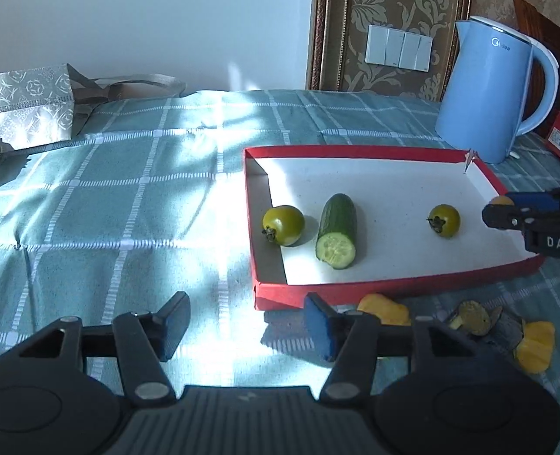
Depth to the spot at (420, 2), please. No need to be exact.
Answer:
547 millimetres
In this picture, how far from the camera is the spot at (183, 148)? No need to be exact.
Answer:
397 millimetres
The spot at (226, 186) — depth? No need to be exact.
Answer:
345 millimetres
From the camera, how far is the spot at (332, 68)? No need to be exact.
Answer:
625 millimetres
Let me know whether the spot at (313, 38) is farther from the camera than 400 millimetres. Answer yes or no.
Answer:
Yes
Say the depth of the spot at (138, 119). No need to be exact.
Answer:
455 millimetres
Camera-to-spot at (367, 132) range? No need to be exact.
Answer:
473 millimetres
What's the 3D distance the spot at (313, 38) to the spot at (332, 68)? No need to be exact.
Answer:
80 millimetres
